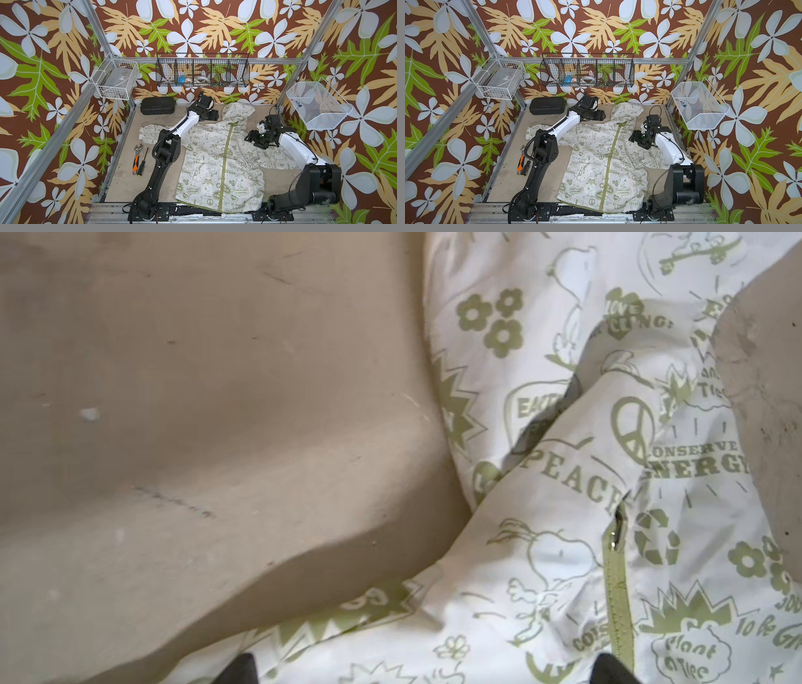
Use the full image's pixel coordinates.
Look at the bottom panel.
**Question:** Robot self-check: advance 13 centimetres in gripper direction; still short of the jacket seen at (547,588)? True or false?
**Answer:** False.

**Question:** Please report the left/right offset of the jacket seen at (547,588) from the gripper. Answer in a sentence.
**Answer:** The lateral move that lines the hand up with the jacket seen at (547,588) is 4.7 centimetres to the right.

